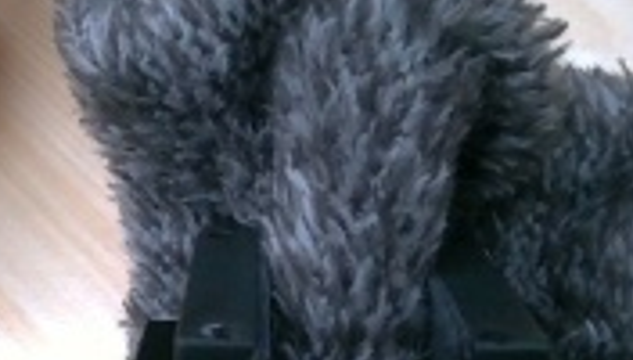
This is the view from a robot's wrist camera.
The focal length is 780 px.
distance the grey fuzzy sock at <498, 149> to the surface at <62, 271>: 11.5 cm.
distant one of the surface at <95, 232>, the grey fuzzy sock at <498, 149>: The surface at <95, 232>.
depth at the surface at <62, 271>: 17.2 cm.
